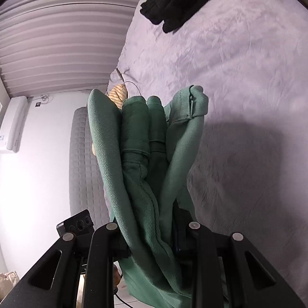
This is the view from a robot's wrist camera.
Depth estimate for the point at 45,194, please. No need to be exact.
around 1302 mm
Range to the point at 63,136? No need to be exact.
around 1602 mm
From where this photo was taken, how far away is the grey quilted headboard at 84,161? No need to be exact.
around 1435 mm
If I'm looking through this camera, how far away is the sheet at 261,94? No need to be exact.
around 132 mm
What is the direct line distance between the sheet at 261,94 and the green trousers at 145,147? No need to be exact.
around 158 mm
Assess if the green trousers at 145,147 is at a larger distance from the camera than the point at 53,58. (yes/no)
no
